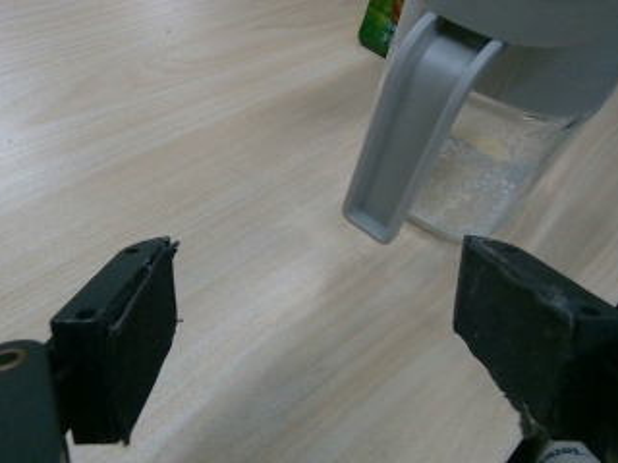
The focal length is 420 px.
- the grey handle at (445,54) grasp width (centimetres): 2.2
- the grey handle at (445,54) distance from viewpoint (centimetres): 11.4
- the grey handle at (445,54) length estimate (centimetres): 7.0
